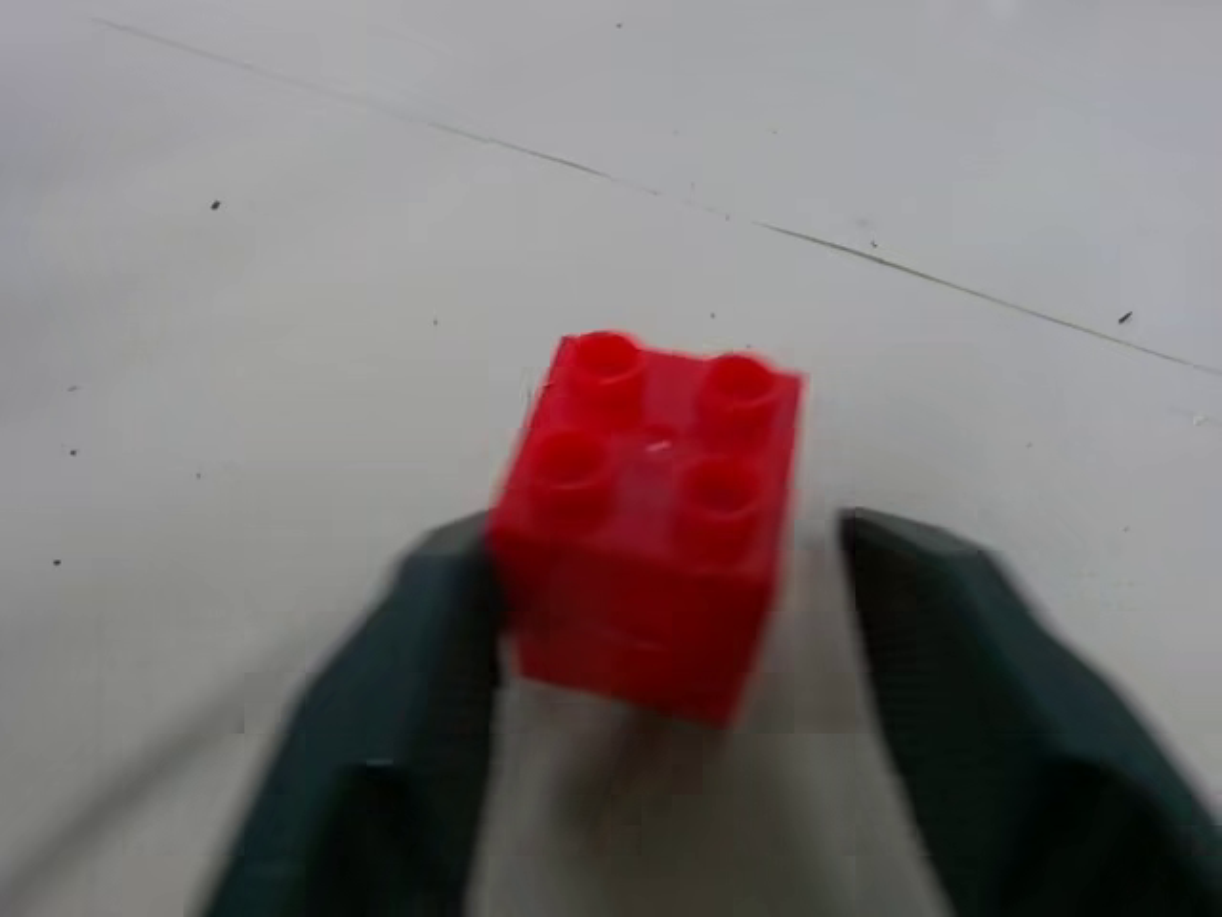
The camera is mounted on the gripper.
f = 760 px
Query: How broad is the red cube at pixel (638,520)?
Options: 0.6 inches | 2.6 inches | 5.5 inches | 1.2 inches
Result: 1.2 inches
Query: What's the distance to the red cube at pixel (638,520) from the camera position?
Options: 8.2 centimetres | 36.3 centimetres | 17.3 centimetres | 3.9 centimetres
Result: 8.2 centimetres
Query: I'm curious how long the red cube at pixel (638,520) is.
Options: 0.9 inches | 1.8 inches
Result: 1.8 inches
